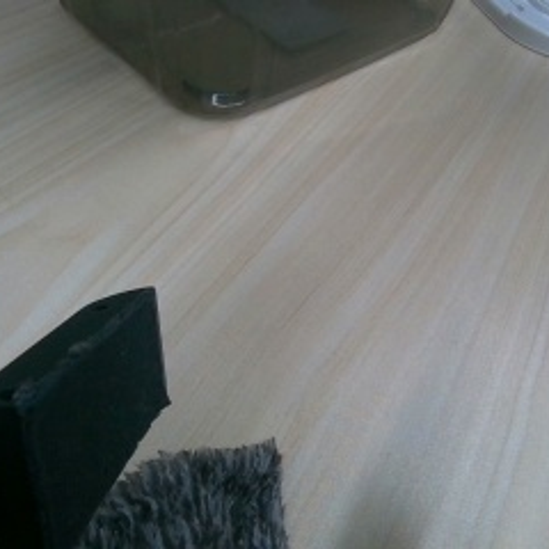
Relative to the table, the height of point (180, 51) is 1.1 inches.
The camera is 5.8 inches above the table.
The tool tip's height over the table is 2.1 inches.
